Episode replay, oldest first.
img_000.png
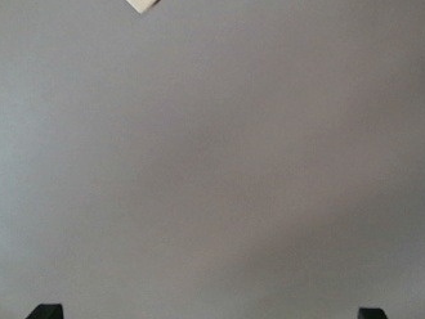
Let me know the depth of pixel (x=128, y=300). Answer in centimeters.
74.6 cm

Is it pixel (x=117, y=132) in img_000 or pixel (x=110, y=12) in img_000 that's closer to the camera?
Pixel (x=110, y=12) in img_000

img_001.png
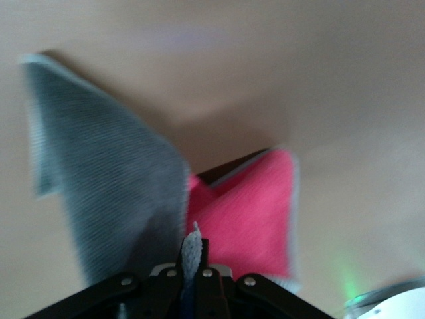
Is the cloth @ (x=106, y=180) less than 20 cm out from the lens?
Yes

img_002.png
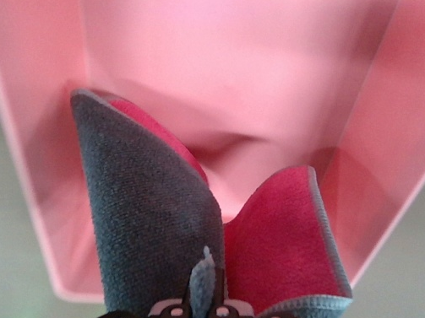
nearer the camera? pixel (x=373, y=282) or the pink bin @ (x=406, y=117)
The pink bin @ (x=406, y=117)

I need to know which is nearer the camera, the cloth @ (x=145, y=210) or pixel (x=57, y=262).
The cloth @ (x=145, y=210)

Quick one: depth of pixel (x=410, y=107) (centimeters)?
20.5 cm

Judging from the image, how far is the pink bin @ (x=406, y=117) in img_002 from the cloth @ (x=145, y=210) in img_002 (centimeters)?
17.4 cm

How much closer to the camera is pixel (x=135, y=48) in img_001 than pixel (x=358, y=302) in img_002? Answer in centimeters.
29.7 cm

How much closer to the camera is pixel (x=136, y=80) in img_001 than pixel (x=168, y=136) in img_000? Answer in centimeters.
37.0 cm

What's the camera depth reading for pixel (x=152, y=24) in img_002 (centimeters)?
23.6 cm

